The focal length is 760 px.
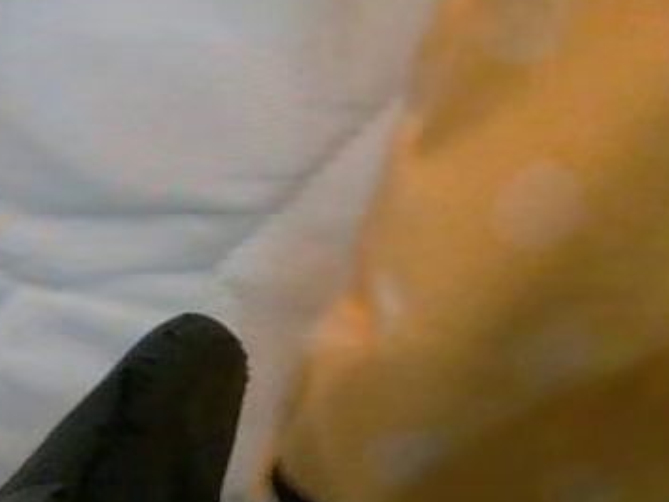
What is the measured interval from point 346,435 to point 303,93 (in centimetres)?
6.2

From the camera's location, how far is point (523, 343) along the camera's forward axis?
0.312 feet

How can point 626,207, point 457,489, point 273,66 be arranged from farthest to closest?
point 273,66 > point 457,489 > point 626,207

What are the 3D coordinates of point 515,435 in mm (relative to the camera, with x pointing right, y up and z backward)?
(25, -25, -100)

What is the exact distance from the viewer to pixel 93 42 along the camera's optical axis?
140 mm

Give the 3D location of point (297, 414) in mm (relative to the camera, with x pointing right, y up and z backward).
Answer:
(-6, -26, -121)

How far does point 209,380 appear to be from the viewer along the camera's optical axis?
0.090 meters

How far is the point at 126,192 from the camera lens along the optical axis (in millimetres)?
142

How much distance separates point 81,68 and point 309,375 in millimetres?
68

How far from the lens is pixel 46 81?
14.1 centimetres

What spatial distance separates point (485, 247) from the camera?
90 millimetres

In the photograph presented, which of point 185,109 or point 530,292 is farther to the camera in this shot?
point 185,109

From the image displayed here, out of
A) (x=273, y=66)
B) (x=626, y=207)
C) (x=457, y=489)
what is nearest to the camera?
(x=626, y=207)

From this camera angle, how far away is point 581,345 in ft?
0.308

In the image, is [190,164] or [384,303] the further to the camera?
[190,164]

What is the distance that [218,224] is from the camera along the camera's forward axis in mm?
142

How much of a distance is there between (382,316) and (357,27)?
59 mm

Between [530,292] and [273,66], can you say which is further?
[273,66]

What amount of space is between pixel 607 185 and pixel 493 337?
24 mm

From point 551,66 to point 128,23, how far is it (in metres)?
0.084

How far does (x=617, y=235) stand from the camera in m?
0.088

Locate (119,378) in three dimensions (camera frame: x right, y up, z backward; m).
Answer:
(-0.022, -0.013, -0.081)
